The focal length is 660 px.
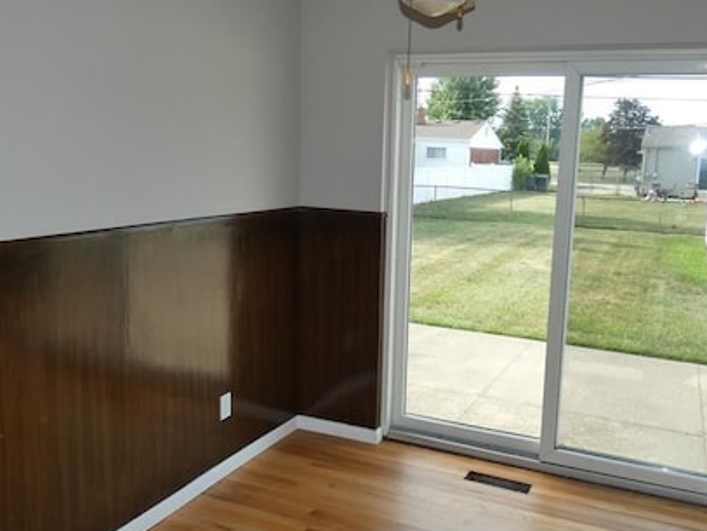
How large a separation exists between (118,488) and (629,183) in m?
2.58

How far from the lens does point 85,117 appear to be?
95.2 inches

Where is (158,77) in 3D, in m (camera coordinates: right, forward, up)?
(-0.77, 2.71, 0.76)

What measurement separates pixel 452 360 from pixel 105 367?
1.89 metres

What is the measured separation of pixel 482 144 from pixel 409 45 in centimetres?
62

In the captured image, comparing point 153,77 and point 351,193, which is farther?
point 351,193

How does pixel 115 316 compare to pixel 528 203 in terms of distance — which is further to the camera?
pixel 528 203

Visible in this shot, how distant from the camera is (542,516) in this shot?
2898mm

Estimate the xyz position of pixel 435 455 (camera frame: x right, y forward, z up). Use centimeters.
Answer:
(44, 350, -102)

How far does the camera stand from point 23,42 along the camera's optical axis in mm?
2176

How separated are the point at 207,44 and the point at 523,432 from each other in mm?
2474

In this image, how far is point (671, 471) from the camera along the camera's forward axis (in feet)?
10.1

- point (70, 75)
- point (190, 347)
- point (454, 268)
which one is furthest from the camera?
point (454, 268)

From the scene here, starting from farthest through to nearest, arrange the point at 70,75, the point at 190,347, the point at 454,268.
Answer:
the point at 454,268 → the point at 190,347 → the point at 70,75

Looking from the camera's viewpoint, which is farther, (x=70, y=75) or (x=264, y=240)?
(x=264, y=240)

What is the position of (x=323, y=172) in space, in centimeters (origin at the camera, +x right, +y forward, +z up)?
(-15, 359, 51)

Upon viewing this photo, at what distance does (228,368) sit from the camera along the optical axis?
3269 mm

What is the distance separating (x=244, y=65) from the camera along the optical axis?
10.4 ft

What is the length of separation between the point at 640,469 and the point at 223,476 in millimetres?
2035

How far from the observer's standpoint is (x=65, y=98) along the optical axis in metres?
2.33

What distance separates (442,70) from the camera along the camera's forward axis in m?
3.36

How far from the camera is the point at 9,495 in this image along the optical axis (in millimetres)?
2286

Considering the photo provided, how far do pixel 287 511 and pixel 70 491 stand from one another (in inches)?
36.1
